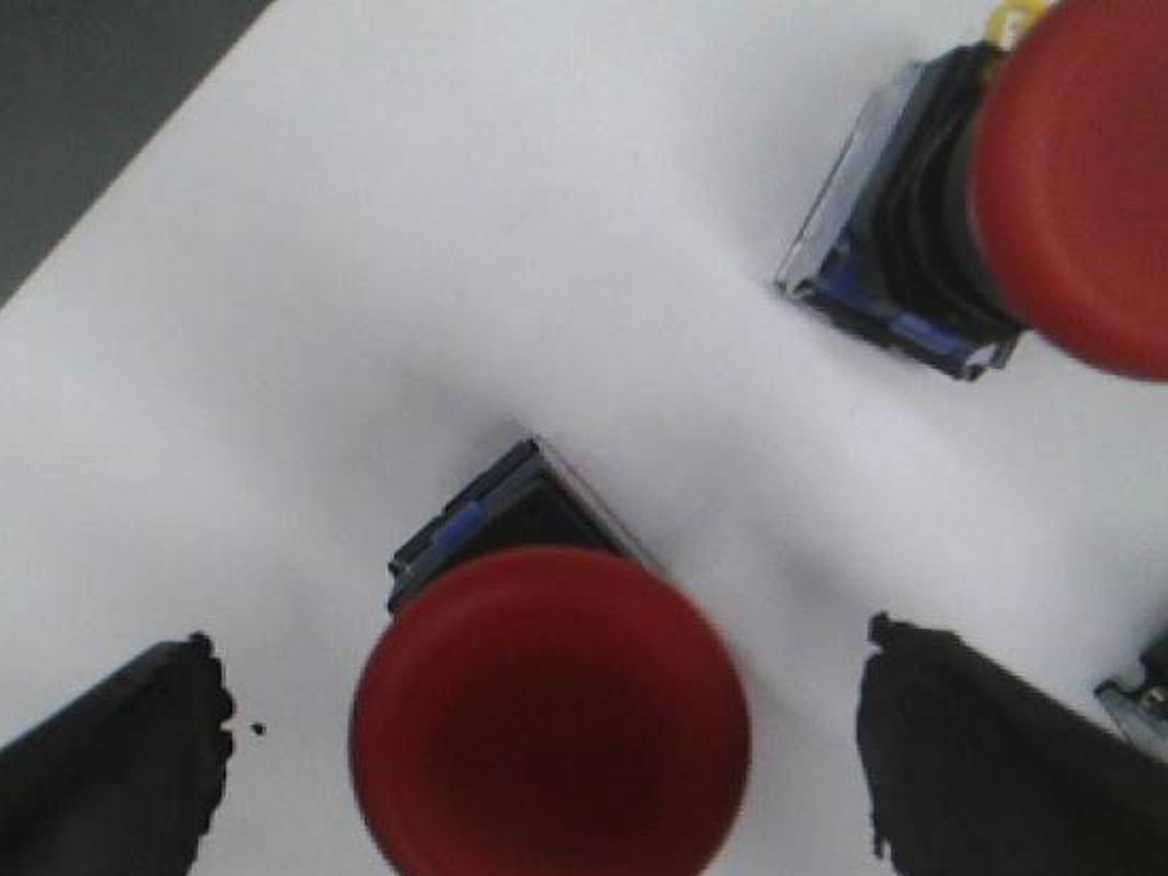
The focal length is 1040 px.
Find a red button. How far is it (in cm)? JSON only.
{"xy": [550, 730], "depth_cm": 9.8}
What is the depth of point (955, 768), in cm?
9.7
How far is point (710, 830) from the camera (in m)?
0.099
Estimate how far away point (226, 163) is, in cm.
16.4
